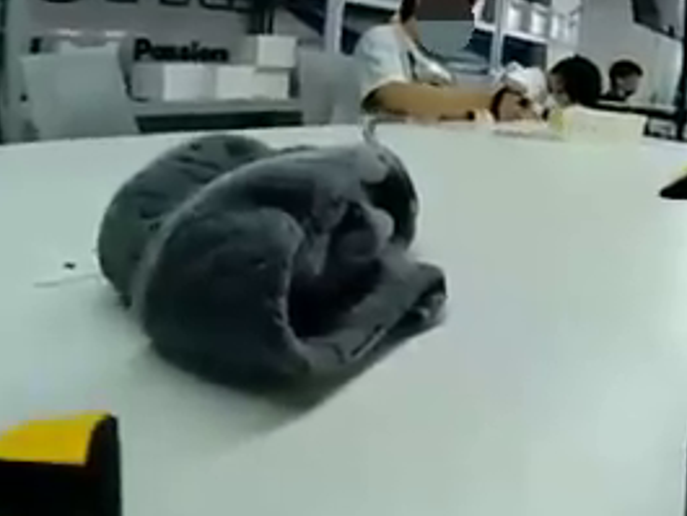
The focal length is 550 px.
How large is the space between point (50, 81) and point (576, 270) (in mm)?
1383

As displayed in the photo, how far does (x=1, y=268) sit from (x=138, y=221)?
0.175 metres

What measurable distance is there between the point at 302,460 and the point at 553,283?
274 mm

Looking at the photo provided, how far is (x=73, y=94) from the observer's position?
4.419ft

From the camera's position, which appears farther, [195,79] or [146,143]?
[195,79]

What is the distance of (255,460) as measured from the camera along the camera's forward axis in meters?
0.220

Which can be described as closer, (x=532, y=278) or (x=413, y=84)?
(x=532, y=278)

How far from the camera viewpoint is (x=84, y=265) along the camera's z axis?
15.69 inches

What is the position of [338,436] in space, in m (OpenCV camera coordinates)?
(-0.004, 0.081, 0.239)

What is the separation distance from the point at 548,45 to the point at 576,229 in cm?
428.5

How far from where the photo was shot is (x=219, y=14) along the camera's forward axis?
2.573 metres

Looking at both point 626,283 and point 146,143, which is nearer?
point 626,283

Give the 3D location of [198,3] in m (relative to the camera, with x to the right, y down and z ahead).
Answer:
(-0.773, -1.235, 2.474)

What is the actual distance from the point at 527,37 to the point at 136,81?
3.067m

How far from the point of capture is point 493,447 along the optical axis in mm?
230

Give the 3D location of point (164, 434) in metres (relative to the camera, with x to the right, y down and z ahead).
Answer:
(-0.082, 0.081, 0.230)

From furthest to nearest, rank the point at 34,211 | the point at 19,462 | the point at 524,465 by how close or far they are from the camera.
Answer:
the point at 34,211
the point at 524,465
the point at 19,462

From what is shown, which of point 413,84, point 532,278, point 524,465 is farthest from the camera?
point 413,84

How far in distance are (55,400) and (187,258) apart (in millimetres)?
102

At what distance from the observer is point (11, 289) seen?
0.343 metres

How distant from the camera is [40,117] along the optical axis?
1237mm

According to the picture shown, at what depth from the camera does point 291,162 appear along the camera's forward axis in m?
0.290

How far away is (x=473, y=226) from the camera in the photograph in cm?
56.4
